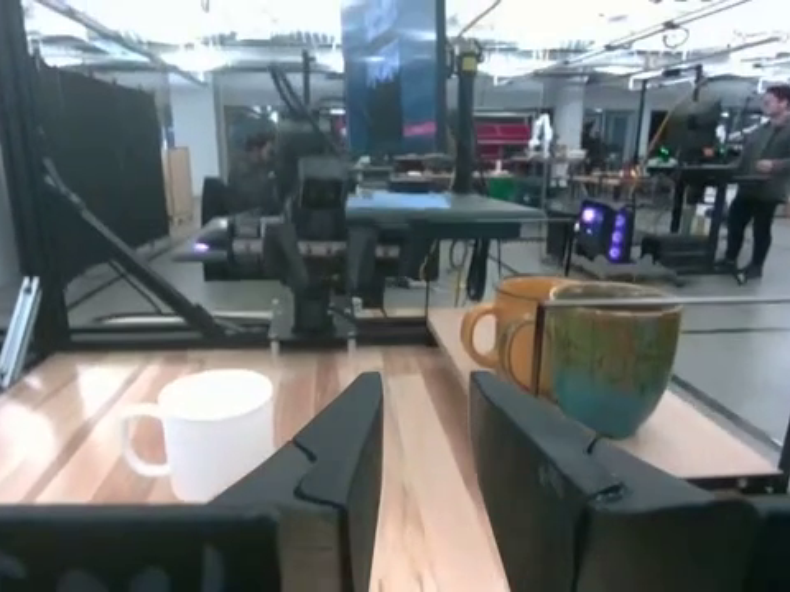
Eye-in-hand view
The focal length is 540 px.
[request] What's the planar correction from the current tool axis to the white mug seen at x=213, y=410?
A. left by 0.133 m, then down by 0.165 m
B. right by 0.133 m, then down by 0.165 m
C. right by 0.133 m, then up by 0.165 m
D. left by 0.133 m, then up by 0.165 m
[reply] A
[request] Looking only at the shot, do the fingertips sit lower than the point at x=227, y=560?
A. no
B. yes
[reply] A
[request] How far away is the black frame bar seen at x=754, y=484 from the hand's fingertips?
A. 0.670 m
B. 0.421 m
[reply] B
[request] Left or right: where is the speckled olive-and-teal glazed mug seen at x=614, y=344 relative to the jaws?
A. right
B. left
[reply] A
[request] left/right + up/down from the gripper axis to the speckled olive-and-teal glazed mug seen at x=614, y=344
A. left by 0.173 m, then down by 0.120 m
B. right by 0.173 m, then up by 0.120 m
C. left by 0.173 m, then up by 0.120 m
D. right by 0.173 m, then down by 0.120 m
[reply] D
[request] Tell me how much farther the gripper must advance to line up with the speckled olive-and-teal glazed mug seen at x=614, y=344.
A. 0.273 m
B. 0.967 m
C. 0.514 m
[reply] A
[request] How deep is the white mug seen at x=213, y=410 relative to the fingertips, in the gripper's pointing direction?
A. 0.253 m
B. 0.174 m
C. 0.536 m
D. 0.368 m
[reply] A
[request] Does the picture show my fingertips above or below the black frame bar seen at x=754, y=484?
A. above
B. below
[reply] A
